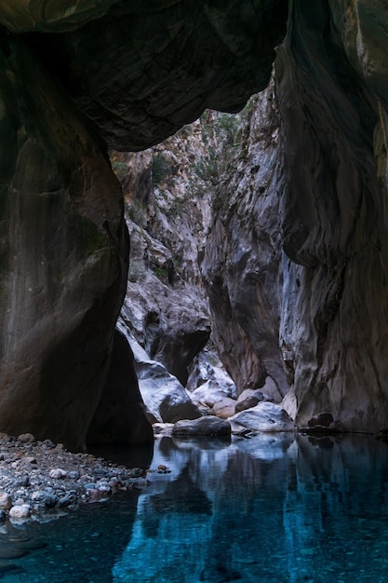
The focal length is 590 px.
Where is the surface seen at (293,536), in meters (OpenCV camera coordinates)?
(0.72, 1.78, 4.30)

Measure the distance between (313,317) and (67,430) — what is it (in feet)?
32.8

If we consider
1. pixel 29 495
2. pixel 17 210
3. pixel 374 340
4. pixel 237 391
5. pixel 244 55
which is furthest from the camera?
pixel 237 391

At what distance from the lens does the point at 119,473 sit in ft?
22.6

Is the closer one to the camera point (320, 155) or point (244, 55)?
point (244, 55)

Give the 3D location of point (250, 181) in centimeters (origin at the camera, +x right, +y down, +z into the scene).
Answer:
(218, -423, 2267)

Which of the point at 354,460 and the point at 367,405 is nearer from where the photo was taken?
the point at 354,460

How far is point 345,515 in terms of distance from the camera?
16.6ft

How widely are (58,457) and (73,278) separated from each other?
251 cm

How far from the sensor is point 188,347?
106ft

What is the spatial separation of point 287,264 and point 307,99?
29.1 feet

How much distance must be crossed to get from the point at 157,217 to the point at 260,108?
19834 millimetres

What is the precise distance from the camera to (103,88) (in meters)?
9.72

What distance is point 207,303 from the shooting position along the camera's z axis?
46031 millimetres

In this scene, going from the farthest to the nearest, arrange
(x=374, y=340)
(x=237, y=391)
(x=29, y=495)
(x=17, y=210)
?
(x=237, y=391)
(x=374, y=340)
(x=17, y=210)
(x=29, y=495)

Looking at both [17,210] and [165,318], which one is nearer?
[17,210]

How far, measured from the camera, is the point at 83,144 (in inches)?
352

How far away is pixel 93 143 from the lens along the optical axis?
9.18m

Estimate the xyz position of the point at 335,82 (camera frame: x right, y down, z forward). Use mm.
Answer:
(2080, -3073, 8695)

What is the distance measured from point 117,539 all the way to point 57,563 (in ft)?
2.21

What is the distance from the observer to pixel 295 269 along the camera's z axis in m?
19.0

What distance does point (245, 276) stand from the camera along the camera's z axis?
24.3 metres

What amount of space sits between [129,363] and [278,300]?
11446mm
